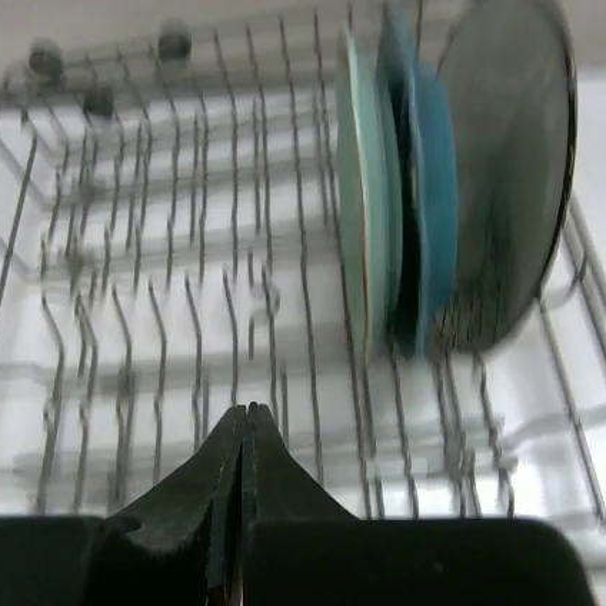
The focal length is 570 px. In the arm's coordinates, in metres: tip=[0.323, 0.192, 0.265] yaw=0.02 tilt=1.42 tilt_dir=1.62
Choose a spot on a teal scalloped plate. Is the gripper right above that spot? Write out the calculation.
Teal scalloped plate: pixel (423, 187)
Spot straight below the gripper: (336, 573)
Offset right in the picture ≈ 0.066 m
Offset up in the picture ≈ 0.131 m
Picture right, in the arm's axes = (cos(yaw), sin(yaw)) = (cos(0.02), sin(0.02)) = (1.000, 0.020)
Picture up, in the arm's axes = (-sin(yaw), cos(yaw)) = (-0.020, 1.000)
Move = offset right * picture right + offset up * picture up = 0.066 * (1.000, 0.020) + 0.131 * (-0.020, 1.000) = (0.063, 0.132) m
Goal = tip + move = (0.323, 0.192) + (0.063, 0.132) = (0.386, 0.324) m
Distance to move = sqrt(0.063^2 + 0.132^2) = 0.146 m
Lined up (within 0.02 m)? 0.146 >= 0.02, so no
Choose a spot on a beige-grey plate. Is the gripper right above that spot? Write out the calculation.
Beige-grey plate: pixel (509, 172)
Spot straight below the gripper: (336, 573)
Offset right in the picture ≈ 0.108 m
Offset up in the picture ≈ 0.145 m
Picture right, in the arm's axes = (cos(yaw), sin(yaw)) = (cos(0.02), sin(0.02)) = (1.000, 0.020)
Picture up, in the arm's axes = (-sin(yaw), cos(yaw)) = (-0.020, 1.000)
Move = offset right * picture right + offset up * picture up = 0.108 * (1.000, 0.020) + 0.145 * (-0.020, 1.000) = (0.105, 0.147) m
Goal = tip + move = (0.323, 0.192) + (0.105, 0.147) = (0.428, 0.339) m
Distance to move = sqrt(0.105^2 + 0.147^2) = 0.181 m
Lined up (within 0.02 m)? 0.181 >= 0.02, so no
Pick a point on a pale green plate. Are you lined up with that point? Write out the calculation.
Pale green plate: pixel (365, 187)
Spot straight below the gripper: (336, 573)
Offset right in the picture ≈ 0.040 m
Offset up in the picture ≈ 0.137 m
Picture right, in the arm's axes = (cos(yaw), sin(yaw)) = (cos(0.02), sin(0.02)) = (1.000, 0.020)
Picture up, in the arm's axes = (-sin(yaw), cos(yaw)) = (-0.020, 1.000)
Move = offset right * picture right + offset up * picture up = 0.040 * (1.000, 0.020) + 0.137 * (-0.020, 1.000) = (0.037, 0.138) m
Goal = tip + move = (0.323, 0.192) + (0.037, 0.138) = (0.360, 0.330) m
Distance to move = sqrt(0.037^2 + 0.138^2) = 0.143 m
Lined up (within 0.02 m)? 0.143 >= 0.02, so no
